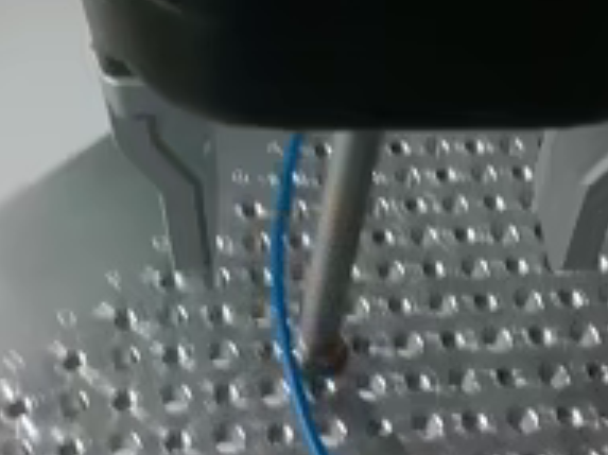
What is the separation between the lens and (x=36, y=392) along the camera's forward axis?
10.70 inches

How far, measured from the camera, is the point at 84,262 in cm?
30.3

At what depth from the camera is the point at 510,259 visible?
0.320 metres

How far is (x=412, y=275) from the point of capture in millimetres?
312

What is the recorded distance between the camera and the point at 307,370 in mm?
284

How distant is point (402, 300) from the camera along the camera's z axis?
0.305 metres

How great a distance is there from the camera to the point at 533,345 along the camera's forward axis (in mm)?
298

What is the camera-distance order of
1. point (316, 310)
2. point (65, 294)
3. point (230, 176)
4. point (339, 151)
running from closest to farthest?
point (339, 151) < point (316, 310) < point (65, 294) < point (230, 176)

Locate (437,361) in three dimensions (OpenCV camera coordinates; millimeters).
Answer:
(40, 40, 290)

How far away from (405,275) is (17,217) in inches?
4.98

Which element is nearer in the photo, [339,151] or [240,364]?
[339,151]

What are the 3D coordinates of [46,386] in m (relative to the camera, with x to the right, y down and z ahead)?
(-0.072, 0.045, 0.273)

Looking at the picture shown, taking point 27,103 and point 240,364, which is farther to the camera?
point 27,103

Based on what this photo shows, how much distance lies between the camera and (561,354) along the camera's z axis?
296 mm

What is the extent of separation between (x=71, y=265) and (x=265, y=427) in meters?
0.082

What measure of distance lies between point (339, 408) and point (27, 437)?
86 millimetres

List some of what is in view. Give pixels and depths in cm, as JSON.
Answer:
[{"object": "post", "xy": [339, 233], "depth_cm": 24.2}]

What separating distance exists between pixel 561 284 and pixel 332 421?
9.3cm
